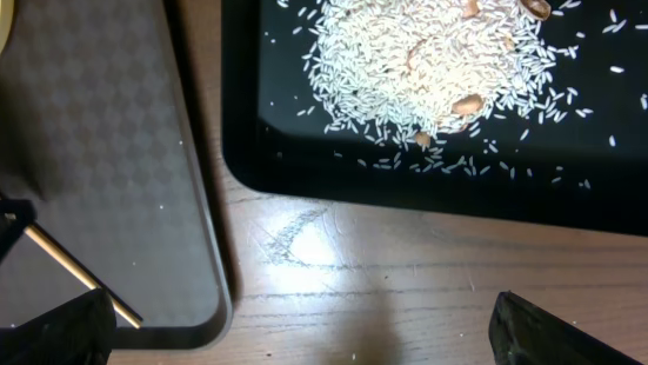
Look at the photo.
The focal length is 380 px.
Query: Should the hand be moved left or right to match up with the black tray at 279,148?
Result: To line up with the black tray at 279,148, the gripper must shift left.
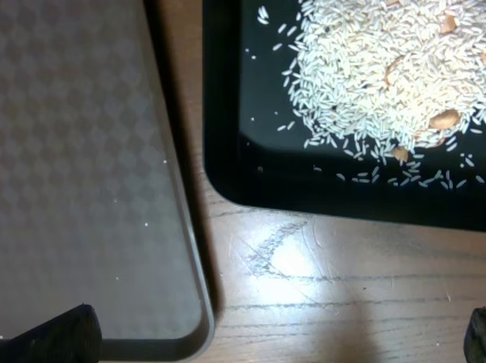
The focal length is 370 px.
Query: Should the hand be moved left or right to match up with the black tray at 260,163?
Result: To line up with the black tray at 260,163, the gripper must shift left.
